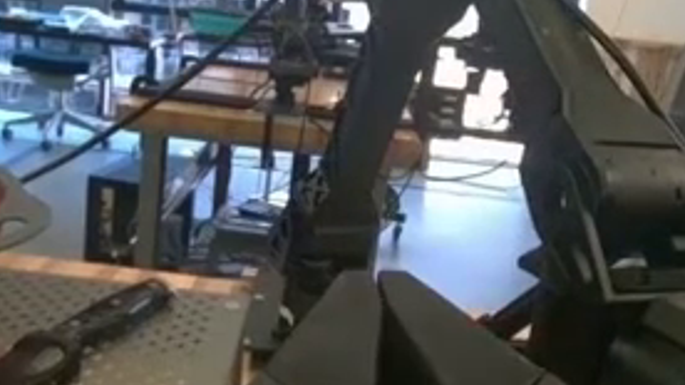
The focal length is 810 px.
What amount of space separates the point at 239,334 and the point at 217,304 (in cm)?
4.4

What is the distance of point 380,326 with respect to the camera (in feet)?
0.286

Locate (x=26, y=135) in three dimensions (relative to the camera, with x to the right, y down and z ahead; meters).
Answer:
(-1.593, -0.288, 3.964)

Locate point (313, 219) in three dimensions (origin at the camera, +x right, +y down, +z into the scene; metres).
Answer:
(-0.025, 0.023, 0.688)

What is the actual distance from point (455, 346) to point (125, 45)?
12.612ft

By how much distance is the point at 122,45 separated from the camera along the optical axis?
3.716 metres

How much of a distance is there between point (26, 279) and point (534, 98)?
0.326 meters

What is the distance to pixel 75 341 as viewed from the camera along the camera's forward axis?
1.363 ft

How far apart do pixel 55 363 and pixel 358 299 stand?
334 mm

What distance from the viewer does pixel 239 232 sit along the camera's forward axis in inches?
112.11

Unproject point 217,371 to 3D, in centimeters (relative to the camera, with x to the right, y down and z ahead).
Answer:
(-6.7, 9.5, 42.9)

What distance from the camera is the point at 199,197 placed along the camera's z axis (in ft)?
9.628

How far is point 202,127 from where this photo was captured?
6.173 ft

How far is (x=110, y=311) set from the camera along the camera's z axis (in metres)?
0.456

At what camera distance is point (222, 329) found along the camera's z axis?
47.8 cm

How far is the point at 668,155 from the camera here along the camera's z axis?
0.391m

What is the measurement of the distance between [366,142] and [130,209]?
1.900 meters
